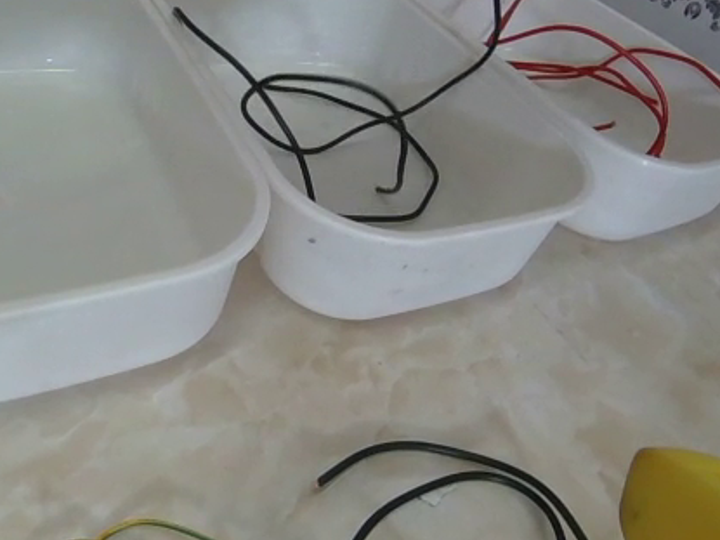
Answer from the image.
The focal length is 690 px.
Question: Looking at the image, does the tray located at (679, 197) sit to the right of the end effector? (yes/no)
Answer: Yes.

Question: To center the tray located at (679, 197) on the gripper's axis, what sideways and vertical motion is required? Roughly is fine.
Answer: Right: 21 cm; down: 7 cm.

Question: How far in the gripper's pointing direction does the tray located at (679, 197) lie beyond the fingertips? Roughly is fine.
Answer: ~26 cm.

